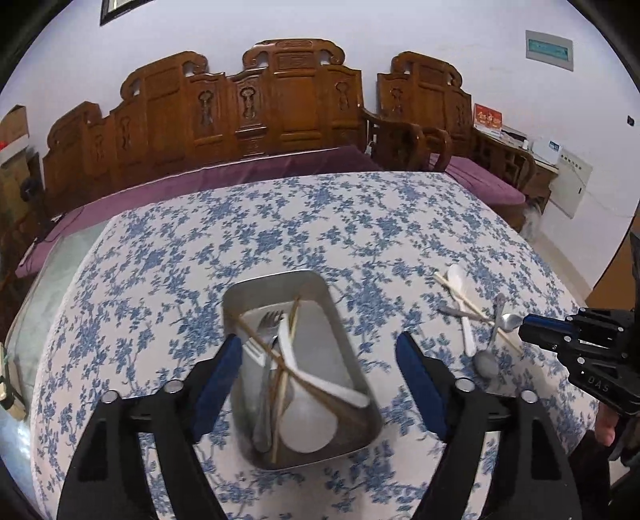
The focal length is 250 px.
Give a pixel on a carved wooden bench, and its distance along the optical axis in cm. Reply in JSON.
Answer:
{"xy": [248, 100], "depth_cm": 97.2}

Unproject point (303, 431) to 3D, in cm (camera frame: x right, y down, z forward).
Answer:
(-1.5, 14.7, 19.3)

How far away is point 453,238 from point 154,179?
1.366m

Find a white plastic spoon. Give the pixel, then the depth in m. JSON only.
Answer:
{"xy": [308, 424], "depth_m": 0.198}

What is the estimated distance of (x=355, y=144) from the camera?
118.7 centimetres

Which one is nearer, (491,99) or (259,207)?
(259,207)

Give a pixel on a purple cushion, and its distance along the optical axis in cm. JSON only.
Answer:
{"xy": [224, 176], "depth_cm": 94.3}

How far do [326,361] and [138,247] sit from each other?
17.87 inches

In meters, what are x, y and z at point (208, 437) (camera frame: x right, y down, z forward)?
(-0.117, 0.174, 0.196)

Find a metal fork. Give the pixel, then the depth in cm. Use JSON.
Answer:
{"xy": [269, 320], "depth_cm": 29.6}

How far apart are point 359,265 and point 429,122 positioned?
133.8cm

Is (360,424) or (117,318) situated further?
(117,318)

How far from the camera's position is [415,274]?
37.1 centimetres

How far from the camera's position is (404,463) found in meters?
0.180

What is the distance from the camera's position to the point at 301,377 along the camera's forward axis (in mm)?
232

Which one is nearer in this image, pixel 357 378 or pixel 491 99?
pixel 357 378

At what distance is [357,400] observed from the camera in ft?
0.714

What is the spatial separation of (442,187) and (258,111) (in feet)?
3.115

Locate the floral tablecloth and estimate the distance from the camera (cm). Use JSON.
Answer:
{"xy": [320, 223], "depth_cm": 46.7}

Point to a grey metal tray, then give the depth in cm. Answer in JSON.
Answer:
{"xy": [239, 291], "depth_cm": 28.8}

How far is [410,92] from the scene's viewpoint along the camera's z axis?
1073 mm

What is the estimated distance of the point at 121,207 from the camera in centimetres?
81.6

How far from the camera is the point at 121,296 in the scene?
0.327 metres
